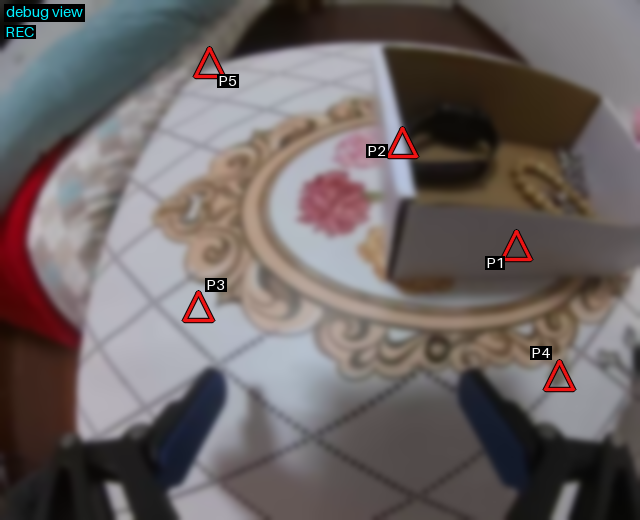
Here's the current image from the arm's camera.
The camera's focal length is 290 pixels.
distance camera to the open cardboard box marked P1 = 10.0 centimeters
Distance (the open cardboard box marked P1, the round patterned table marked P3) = 16.7 centimeters
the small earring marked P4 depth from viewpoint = 10.9 centimeters
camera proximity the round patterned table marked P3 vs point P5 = the round patterned table marked P3
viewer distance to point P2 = 9.2 centimeters
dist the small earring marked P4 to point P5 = 56.6 centimeters
